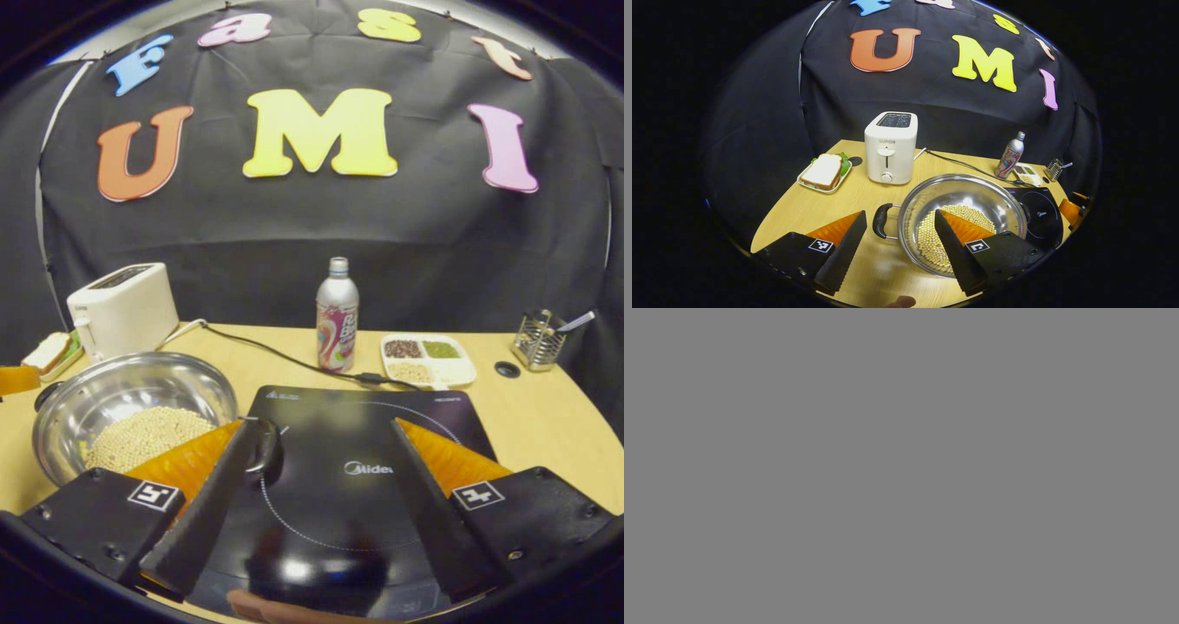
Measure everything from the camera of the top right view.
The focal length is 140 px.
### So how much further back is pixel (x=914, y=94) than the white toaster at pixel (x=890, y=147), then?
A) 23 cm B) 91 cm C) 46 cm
A

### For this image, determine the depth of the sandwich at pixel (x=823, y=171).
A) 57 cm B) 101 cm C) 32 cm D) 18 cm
C

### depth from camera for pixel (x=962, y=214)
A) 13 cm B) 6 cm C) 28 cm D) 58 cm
C

